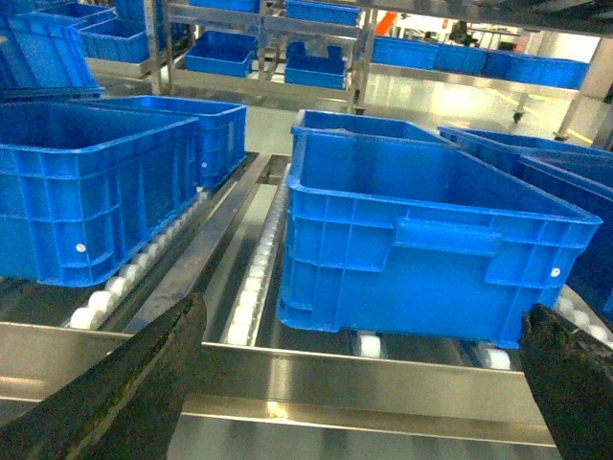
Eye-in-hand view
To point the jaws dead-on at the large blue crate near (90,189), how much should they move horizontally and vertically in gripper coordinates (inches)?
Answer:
10.3 in left, then 3.8 in down.
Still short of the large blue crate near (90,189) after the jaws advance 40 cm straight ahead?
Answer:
No.
